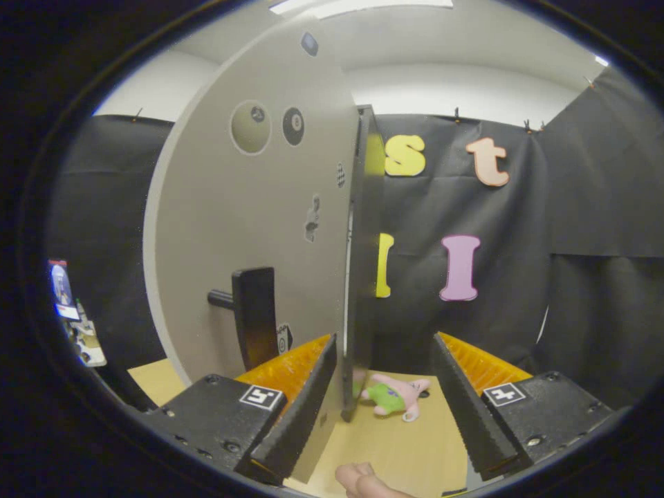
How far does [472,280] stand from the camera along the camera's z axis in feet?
2.652

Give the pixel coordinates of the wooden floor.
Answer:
(402, 449)

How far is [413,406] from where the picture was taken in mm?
516

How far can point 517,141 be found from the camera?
721 mm

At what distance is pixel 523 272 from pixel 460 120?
92.1 centimetres

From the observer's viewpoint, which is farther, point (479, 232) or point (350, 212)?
point (479, 232)

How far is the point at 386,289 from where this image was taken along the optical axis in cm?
97.1

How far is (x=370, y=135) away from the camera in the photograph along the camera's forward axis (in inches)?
16.94

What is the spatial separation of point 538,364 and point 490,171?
1.077 meters

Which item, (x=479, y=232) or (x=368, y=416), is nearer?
(x=368, y=416)

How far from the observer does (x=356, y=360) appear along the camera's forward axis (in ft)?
1.502

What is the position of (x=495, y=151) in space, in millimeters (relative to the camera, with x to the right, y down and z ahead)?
(739, -557, 771)

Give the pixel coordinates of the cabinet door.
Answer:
(250,228)

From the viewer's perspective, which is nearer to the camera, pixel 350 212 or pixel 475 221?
pixel 350 212

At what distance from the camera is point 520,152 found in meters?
0.716

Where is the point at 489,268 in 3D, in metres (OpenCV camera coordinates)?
(0.661, 0.092, 0.791)

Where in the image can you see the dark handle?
(254, 315)

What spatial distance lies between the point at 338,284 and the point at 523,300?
89.8cm

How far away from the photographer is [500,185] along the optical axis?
771 millimetres

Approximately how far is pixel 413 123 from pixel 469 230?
0.699 meters
